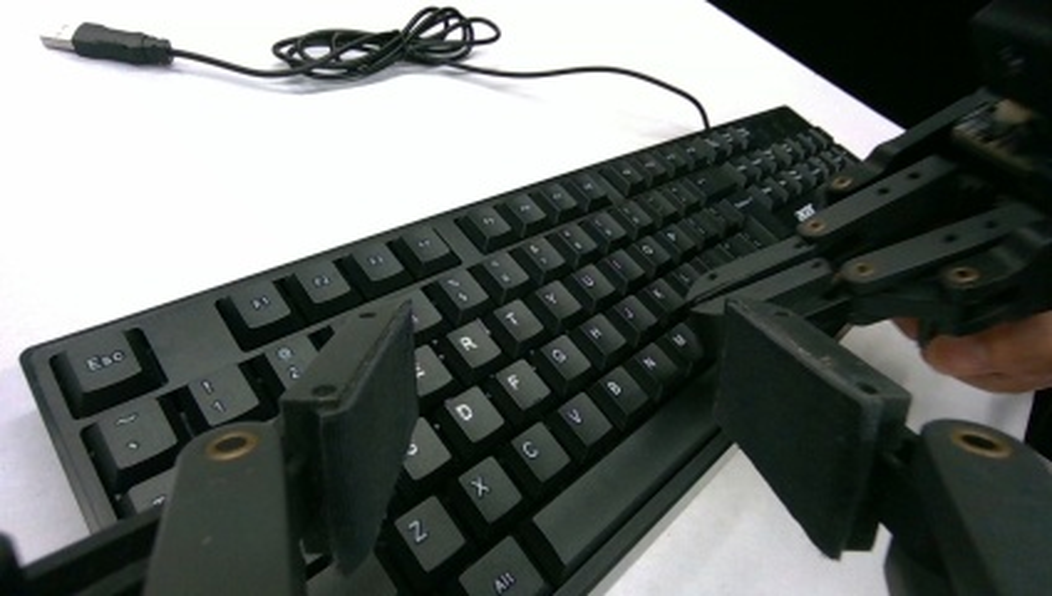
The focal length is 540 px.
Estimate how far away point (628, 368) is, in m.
0.184
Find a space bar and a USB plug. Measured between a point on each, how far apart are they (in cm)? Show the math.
Space bar: pixel (566, 530), depth ≈ 14.2 cm
USB plug: pixel (90, 40), depth ≈ 22.6 cm
Difference across the image ≈ 25.8 cm
Depth difference = 22.6 - 14.2 = 8.4 cm
Distance = √(difference across the image² + depth difference²) = √(25.8² + 8.4²) = 27.1 cm
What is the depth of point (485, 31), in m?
0.355
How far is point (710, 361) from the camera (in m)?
0.199
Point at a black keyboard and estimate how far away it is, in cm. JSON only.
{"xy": [566, 438], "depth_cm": 16.0}
